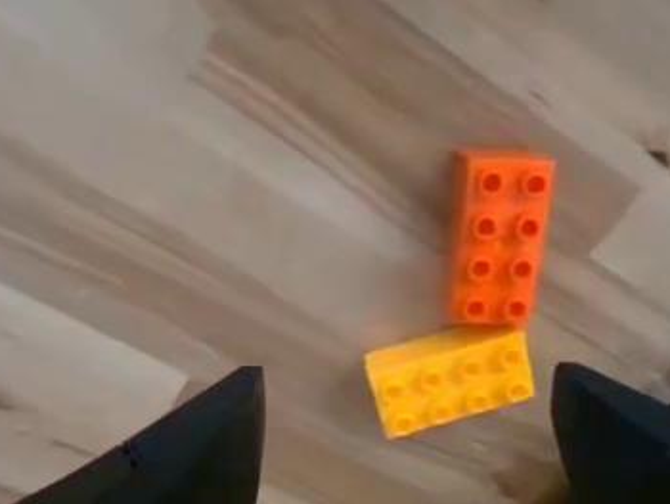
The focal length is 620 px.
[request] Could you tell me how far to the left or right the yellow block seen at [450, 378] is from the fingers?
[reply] 0.027 m to the right
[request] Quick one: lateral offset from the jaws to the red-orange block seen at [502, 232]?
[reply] 0.044 m to the right
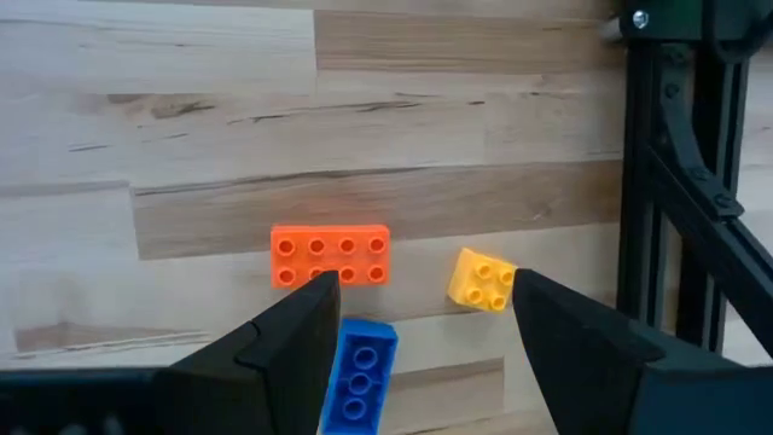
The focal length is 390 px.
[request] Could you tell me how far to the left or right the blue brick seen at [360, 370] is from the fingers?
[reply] 0.030 m to the left
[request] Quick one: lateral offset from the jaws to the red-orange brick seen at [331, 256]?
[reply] 0.045 m to the left
